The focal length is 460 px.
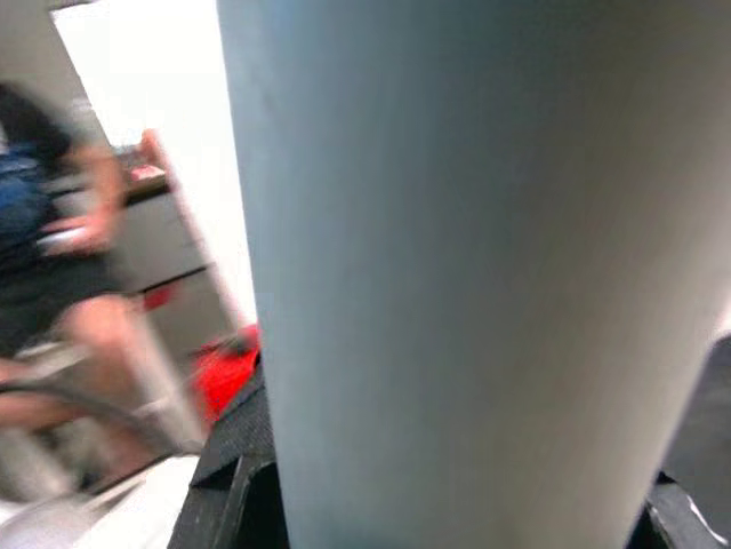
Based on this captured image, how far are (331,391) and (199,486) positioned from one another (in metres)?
0.028

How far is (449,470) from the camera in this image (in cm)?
5.3

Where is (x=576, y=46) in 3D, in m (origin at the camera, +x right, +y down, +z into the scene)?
(0.015, -0.016, 0.034)

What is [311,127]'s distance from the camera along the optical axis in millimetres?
41

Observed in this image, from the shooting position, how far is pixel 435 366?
4.6 cm

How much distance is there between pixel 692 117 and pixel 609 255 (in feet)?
0.040

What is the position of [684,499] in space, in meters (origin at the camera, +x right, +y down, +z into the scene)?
(0.045, 0.032, 0.065)

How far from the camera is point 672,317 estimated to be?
0.045 meters

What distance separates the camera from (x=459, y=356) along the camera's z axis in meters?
0.045

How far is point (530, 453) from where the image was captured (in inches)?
1.97

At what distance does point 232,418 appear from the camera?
2.82 inches

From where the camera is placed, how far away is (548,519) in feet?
0.182

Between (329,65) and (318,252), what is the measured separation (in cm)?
1.7

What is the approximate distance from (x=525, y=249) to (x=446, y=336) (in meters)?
0.011

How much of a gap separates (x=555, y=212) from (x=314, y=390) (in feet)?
0.106

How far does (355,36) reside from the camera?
0.036 metres

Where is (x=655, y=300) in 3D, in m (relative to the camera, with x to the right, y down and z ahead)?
(0.027, 0.003, 0.043)
